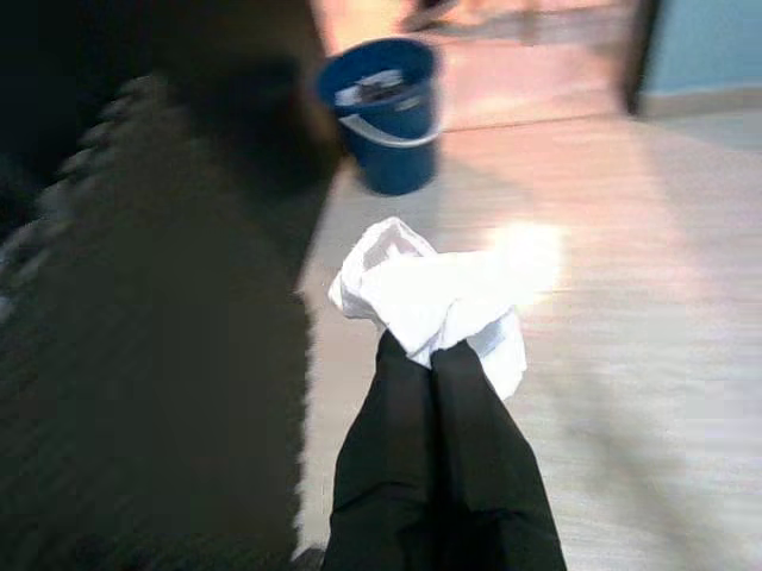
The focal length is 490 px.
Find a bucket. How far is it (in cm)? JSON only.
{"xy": [389, 133], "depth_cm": 103.2}
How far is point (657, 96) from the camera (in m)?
1.137
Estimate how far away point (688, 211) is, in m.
0.991
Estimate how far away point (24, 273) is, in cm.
41.0
